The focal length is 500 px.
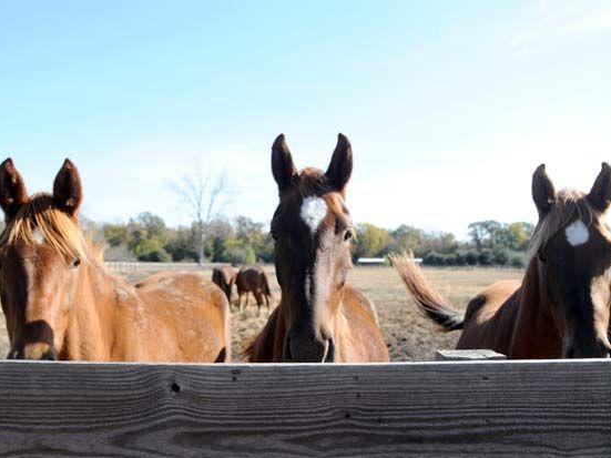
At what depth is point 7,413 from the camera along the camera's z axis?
1304mm

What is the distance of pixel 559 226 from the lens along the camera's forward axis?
3.08m

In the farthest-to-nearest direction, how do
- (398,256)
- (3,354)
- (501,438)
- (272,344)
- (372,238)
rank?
(372,238)
(3,354)
(398,256)
(272,344)
(501,438)

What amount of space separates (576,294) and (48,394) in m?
2.74

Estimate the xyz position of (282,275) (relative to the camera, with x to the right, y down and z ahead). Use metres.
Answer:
(-0.13, 0.26, 2.74)

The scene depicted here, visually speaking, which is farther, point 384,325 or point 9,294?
point 384,325

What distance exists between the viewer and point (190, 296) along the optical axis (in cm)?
524

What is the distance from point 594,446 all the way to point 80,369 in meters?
1.31

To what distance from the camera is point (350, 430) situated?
4.06 ft

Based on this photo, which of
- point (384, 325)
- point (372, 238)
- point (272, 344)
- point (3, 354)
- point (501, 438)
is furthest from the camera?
point (372, 238)

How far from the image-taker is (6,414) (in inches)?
51.2

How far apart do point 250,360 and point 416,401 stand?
3.31 metres

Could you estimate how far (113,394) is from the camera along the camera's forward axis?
4.19 feet

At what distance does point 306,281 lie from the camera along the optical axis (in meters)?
2.55

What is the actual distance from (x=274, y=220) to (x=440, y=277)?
3913 cm

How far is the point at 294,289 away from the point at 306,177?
70 cm

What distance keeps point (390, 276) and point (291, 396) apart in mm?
42978

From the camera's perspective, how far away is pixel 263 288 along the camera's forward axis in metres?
20.3

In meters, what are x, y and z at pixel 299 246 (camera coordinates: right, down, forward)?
(-0.03, 0.09, 2.62)

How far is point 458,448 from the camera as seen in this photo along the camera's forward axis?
4.05 ft

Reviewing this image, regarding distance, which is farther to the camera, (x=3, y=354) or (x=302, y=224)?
(x=3, y=354)

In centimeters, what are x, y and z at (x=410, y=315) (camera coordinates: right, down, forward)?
(310, 255, 1466)
